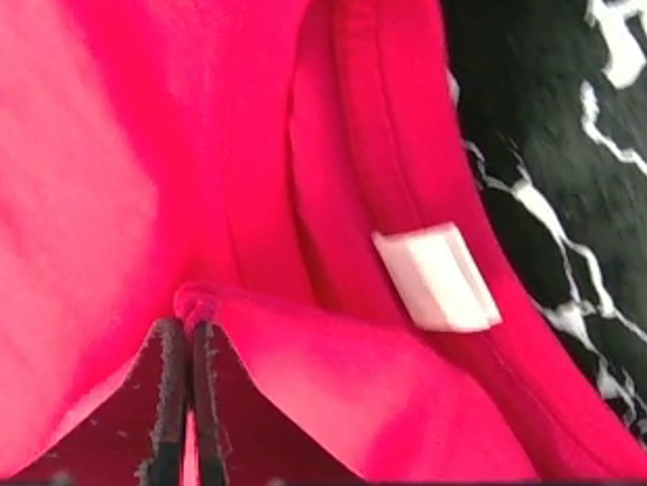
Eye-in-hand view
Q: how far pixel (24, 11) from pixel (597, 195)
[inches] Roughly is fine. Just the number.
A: 6
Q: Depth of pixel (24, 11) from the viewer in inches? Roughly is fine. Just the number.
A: 8
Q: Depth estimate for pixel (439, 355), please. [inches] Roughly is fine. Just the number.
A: 8
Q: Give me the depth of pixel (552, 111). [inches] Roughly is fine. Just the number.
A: 8
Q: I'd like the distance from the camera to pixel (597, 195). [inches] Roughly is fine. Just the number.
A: 8
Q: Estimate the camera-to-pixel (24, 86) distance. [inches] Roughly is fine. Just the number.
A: 9
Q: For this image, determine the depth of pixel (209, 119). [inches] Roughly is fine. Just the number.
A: 8
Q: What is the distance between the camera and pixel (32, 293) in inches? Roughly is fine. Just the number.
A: 9
